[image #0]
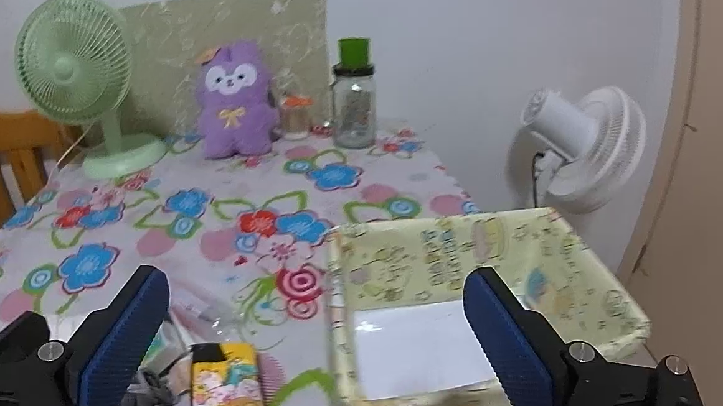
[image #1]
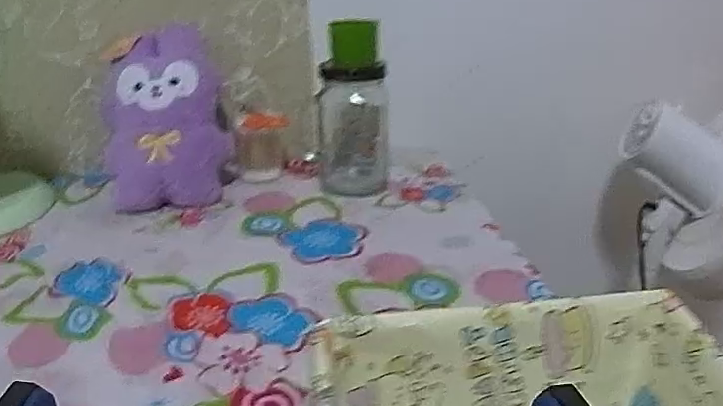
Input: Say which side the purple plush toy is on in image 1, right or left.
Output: left
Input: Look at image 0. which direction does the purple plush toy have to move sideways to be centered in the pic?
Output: right
